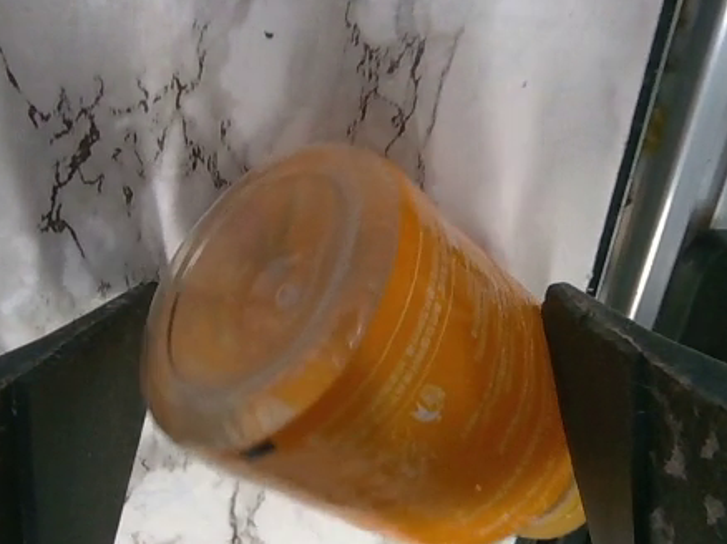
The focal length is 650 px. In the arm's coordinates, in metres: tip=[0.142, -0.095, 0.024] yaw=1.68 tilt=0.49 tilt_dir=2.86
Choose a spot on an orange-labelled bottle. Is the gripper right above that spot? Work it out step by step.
Orange-labelled bottle: pixel (344, 354)
Where the gripper would land: (351, 302)
Offset right in the image ~ -0.008 m
Offset up in the image ~ 0.019 m (measured in the arm's xy plane; from this camera angle, the point appears below the landing spot)
Image right, in the arm's axes = (cos(yaw), sin(yaw)) = (cos(1.68), sin(1.68)) = (-0.109, 0.994)
Image up, in the arm's axes = (-sin(yaw), cos(yaw)) = (-0.994, -0.109)
Move = offset right * image right + offset up * image up = -0.008 * (-0.109, 0.994) + 0.019 * (-0.994, -0.109) = (-0.018, -0.010) m
Goal = tip + move = (0.142, -0.095) + (-0.018, -0.010) = (0.124, -0.105) m
Length of the move = sqrt((-0.018)**2 + (-0.010)**2) = 0.021 m
Lined up (within 0.02 m)? 0.021 >= 0.02, so no
